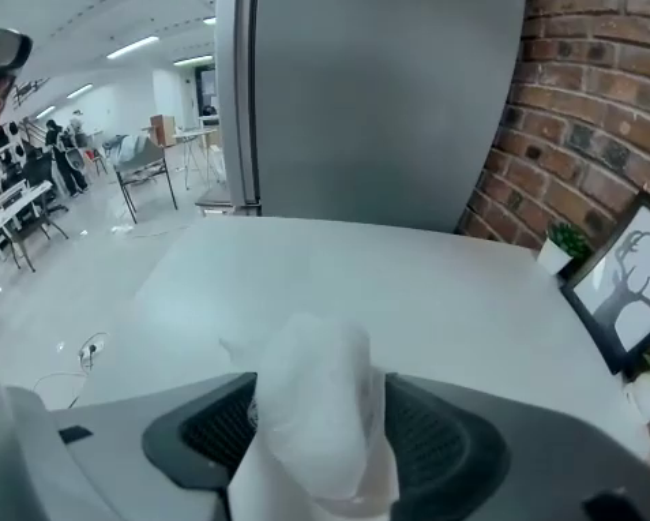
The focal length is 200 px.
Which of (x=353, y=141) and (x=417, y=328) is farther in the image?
(x=353, y=141)

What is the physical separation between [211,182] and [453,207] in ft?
9.159

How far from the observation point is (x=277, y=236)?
0.794 feet

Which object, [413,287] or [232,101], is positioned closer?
[413,287]

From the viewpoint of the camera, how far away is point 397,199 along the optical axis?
0.436 m

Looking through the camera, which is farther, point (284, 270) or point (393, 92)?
point (393, 92)

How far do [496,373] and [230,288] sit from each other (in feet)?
0.806

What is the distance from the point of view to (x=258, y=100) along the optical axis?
29.6 centimetres

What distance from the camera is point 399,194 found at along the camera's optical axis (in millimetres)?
428

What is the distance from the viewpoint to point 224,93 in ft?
0.901

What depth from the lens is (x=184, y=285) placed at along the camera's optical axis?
0.569ft

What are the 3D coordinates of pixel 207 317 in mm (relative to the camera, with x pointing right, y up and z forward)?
(-97, -46, 152)

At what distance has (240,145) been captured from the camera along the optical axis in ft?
1.108

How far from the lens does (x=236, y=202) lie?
405 mm

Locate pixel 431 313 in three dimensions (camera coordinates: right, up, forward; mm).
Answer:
(99, -47, 177)

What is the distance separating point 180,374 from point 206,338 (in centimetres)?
3.3

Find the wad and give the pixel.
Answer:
(312, 401)

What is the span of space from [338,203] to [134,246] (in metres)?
1.882
